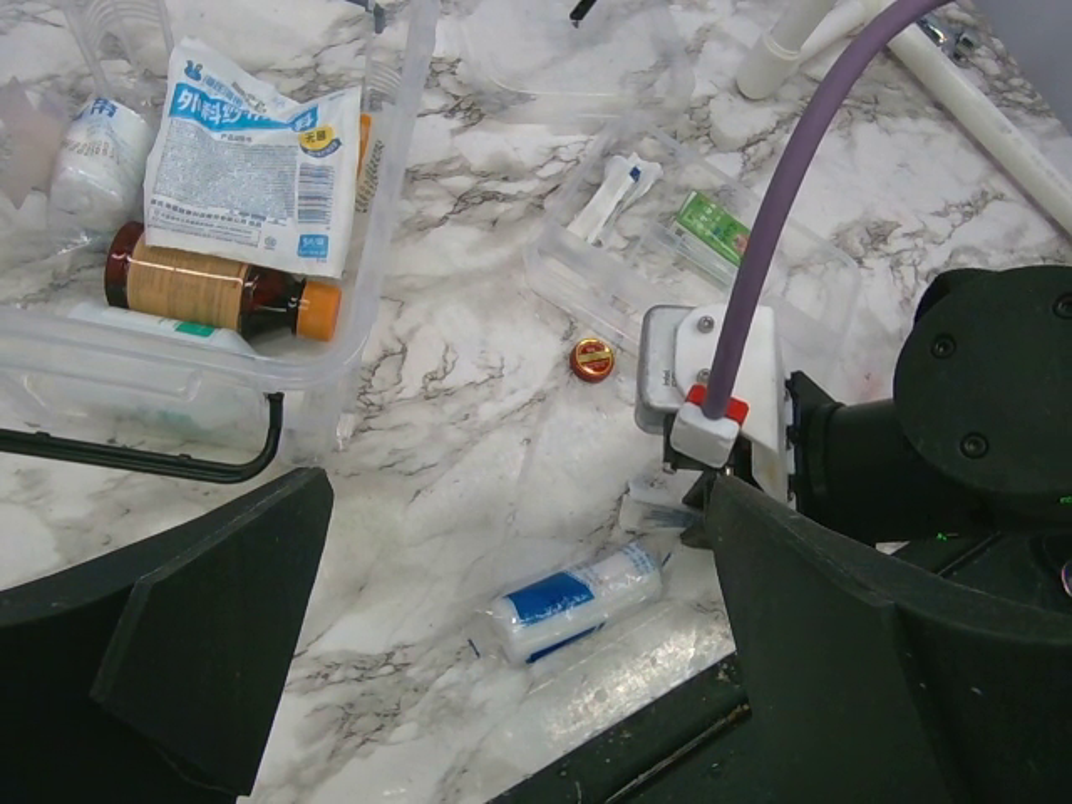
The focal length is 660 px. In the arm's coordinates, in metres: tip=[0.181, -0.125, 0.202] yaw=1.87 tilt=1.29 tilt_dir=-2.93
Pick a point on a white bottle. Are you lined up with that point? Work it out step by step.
White bottle: pixel (575, 602)
Spot straight below the gripper: (416, 596)
Error right in the image ≈ 0.071 m
Error up in the image ≈ -0.004 m
Image right, in the arm's axes = (cos(yaw), sin(yaw)) = (cos(1.87), sin(1.87)) = (-0.295, 0.956)
Image up, in the arm's axes = (-sin(yaw), cos(yaw)) = (-0.956, -0.295)
Move = error right · image right + error up · image up = 0.071 · (-0.295, 0.956) + (-0.004) · (-0.956, -0.295) = (-0.017, 0.069) m
New position = tip + move = (0.181, -0.125) + (-0.017, 0.069) = (0.164, -0.056) m
Distance to move = √((-0.017)² + 0.069²) = 0.071 m
Lined up (within 0.02 m)? 0.071 ≥ 0.02, so no
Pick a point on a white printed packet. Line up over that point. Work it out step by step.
White printed packet: pixel (252, 175)
Spot straight below the gripper: (416, 596)
Error right in the image ≈ -0.097 m
Error up in the image ≈ 0.180 m
Image right, in the arm's axes = (cos(yaw), sin(yaw)) = (cos(1.87), sin(1.87)) = (-0.295, 0.956)
Image up, in the arm's axes = (-sin(yaw), cos(yaw)) = (-0.956, -0.295)
Move = error right · image right + error up · image up = -0.097 · (-0.295, 0.956) + 0.180 · (-0.956, -0.295) = (-0.143, -0.146) m
New position = tip + move = (0.181, -0.125) + (-0.143, -0.146) = (0.038, -0.271) m
Distance to move = √((-0.143)² + (-0.146)²) = 0.204 m
Lined up to begin with (within 0.02 m)? 0.204 ≥ 0.02, so no
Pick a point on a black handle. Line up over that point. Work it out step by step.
Black handle: pixel (39, 444)
Spot straight below the gripper: (416, 596)
Error right in the image ≈ -0.144 m
Error up in the image ≈ 0.038 m
Image right, in the arm's axes = (cos(yaw), sin(yaw)) = (cos(1.87), sin(1.87)) = (-0.295, 0.956)
Image up, in the arm's axes = (-sin(yaw), cos(yaw)) = (-0.956, -0.295)
Move = error right · image right + error up · image up = -0.144 · (-0.295, 0.956) + 0.038 · (-0.956, -0.295) = (0.006, -0.149) m
New position = tip + move = (0.181, -0.125) + (0.006, -0.149) = (0.187, -0.274) m
Distance to move = √(0.006² + (-0.149)²) = 0.149 m
Lined up to begin with (within 0.02 m)? 0.149 ≥ 0.02, so no
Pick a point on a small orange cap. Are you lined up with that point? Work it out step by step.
Small orange cap: pixel (319, 314)
Spot straight below the gripper: (416, 596)
Error right in the image ≈ -0.060 m
Error up in the image ≈ 0.126 m
Image right, in the arm's axes = (cos(yaw), sin(yaw)) = (cos(1.87), sin(1.87)) = (-0.295, 0.956)
Image up, in the arm's axes = (-sin(yaw), cos(yaw)) = (-0.956, -0.295)
Move = error right · image right + error up · image up = -0.060 · (-0.295, 0.956) + 0.126 · (-0.956, -0.295) = (-0.103, -0.095) m
New position = tip + move = (0.181, -0.125) + (-0.103, -0.095) = (0.078, -0.220) m
Distance to move = √((-0.103)² + (-0.095)²) = 0.140 m
Lined up (within 0.02 m)? 0.140 ≥ 0.02, so no
